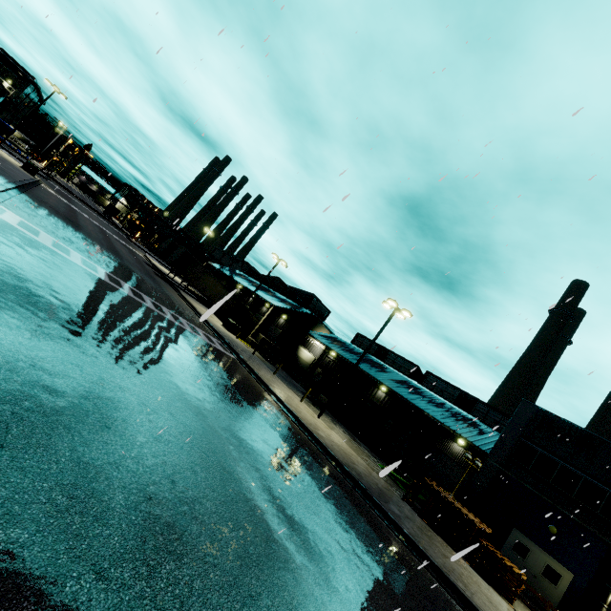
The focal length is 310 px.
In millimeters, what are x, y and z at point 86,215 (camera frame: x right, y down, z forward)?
(-30637, -12615, 42719)

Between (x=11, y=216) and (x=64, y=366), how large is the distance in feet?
41.9

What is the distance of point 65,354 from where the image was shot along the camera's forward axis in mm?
6672

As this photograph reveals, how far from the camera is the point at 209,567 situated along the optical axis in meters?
4.31

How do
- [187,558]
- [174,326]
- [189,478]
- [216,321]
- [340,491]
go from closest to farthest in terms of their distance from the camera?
[187,558], [189,478], [340,491], [174,326], [216,321]

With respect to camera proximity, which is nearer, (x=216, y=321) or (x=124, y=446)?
(x=124, y=446)

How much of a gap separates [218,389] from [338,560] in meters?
7.15

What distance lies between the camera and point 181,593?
146 inches

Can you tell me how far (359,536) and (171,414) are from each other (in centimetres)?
648

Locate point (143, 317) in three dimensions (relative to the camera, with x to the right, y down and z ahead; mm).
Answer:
(-7531, 555, 14219)

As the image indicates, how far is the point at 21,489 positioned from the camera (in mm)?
3484

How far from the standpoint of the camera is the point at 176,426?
7230 mm

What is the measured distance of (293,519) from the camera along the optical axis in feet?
23.4

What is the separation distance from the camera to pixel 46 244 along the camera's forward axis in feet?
45.1

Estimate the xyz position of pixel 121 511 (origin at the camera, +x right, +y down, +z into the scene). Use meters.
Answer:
(-2.49, 2.79, 4.14)

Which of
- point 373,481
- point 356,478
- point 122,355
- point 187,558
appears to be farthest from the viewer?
point 373,481

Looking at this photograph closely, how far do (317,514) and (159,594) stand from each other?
5.69 metres

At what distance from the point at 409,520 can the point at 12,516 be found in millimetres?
14646

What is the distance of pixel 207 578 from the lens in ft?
13.6

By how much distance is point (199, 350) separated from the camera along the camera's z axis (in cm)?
1598

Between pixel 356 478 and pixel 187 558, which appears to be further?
pixel 356 478

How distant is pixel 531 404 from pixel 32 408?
26730 mm

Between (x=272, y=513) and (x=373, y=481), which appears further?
(x=373, y=481)
